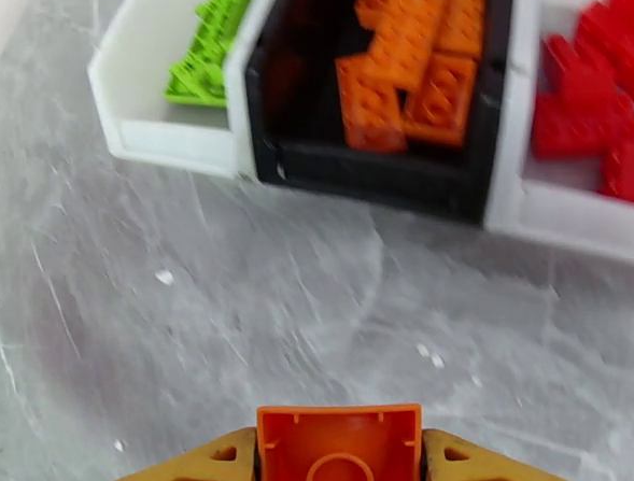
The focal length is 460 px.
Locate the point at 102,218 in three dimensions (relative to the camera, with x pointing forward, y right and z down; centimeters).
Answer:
(31.3, -16.2, -1.5)

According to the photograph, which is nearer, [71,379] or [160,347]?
[160,347]

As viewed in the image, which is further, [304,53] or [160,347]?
[160,347]

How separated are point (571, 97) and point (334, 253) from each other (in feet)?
0.510

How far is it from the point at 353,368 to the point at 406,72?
0.160 metres

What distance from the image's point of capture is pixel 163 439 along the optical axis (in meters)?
0.260

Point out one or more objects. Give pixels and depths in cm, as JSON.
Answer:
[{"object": "black bin", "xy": [368, 179], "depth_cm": 21.5}, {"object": "orange lego", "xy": [339, 468], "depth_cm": 7.6}]

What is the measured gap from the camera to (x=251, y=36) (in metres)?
0.204

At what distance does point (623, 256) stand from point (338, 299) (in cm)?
15.2

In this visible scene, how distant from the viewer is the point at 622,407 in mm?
183

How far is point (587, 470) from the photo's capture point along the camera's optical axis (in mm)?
182

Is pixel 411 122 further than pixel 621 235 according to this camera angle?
Yes

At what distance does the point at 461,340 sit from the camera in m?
0.221

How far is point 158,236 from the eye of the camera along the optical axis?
0.959 feet

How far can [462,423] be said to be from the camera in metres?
0.211

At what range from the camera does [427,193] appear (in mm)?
206

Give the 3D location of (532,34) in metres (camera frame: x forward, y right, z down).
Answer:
(0.161, 0.091, -0.087)

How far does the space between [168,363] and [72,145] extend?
21.3cm
